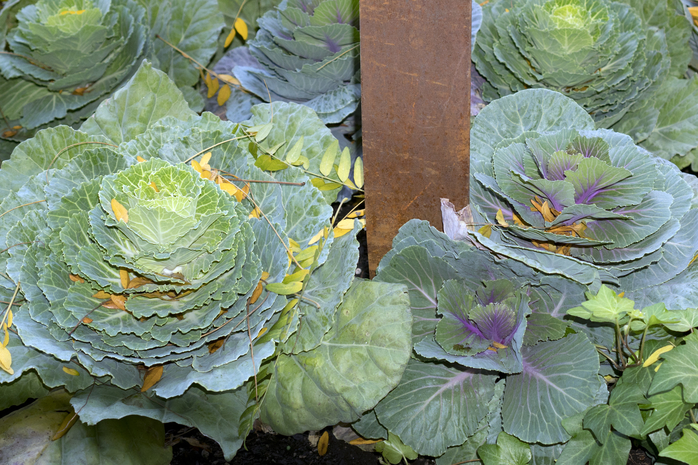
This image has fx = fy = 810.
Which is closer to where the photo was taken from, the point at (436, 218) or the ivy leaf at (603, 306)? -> ivy leaf at (603, 306)
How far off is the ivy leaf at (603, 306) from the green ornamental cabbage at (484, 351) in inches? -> 5.6
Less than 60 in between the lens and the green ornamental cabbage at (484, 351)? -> yes
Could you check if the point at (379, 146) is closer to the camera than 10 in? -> no
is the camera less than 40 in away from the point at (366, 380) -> yes
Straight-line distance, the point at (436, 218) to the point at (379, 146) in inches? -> 4.1
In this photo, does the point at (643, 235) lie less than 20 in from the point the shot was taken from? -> no
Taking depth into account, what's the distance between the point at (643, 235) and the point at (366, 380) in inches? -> 12.4
